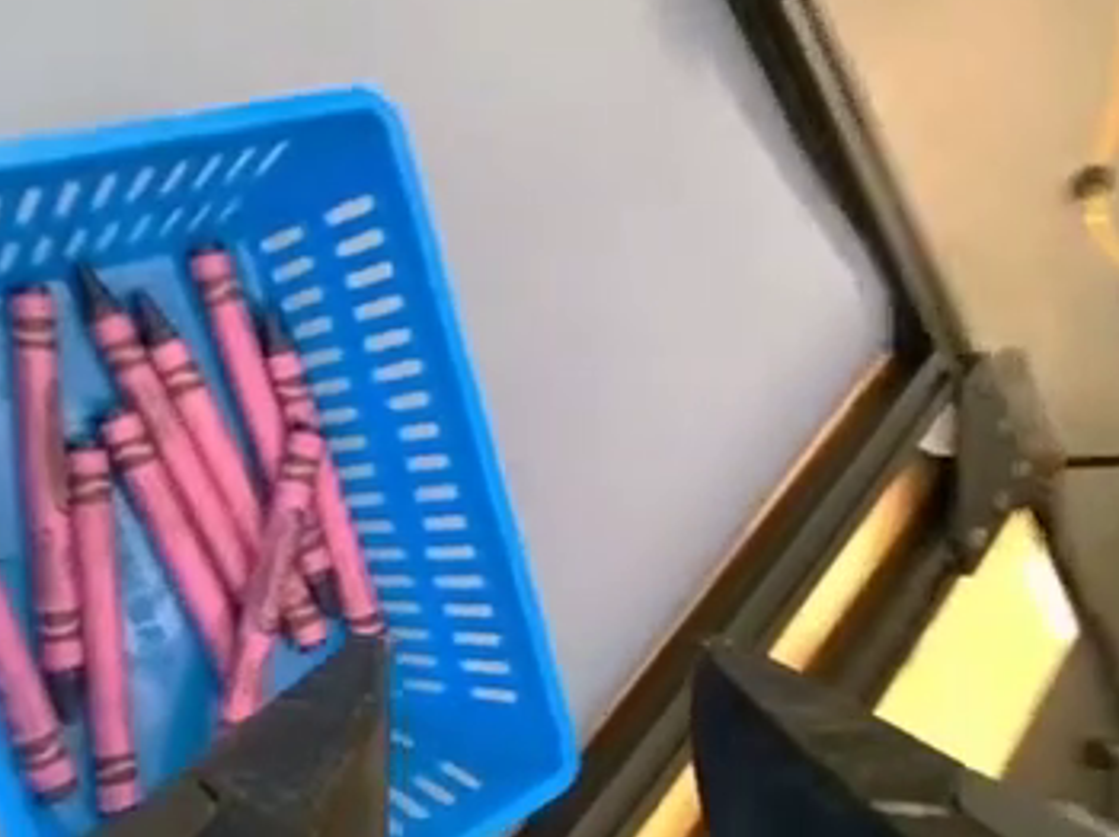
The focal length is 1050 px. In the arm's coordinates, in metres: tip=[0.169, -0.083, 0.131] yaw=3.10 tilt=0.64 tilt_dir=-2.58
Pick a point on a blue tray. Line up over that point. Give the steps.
Blue tray: at (199, 496)
Going straight down, the gripper lands at: (158, 598)
Error right in the picture ≈ 0.007 m
Error up in the picture ≈ 0.022 m
Picture right, in the arm's axes = (cos(yaw), sin(yaw)) = (cos(3.10), sin(3.10)) = (-0.999, 0.042)
Picture up, in the arm's axes = (-sin(yaw), cos(yaw)) = (-0.042, -0.999)
Move = error right · picture right + error up · picture up = 0.007 · (-0.999, 0.042) + 0.022 · (-0.042, -0.999) = (-0.008, -0.022) m
Goal = tip + move = (0.169, -0.083) + (-0.008, -0.022) = (0.161, -0.105) m
Length of the move = √((-0.008)² + (-0.022)²) = 0.023 m
Lined up already (within 0.02 m)? 0.023 ≥ 0.02, so no
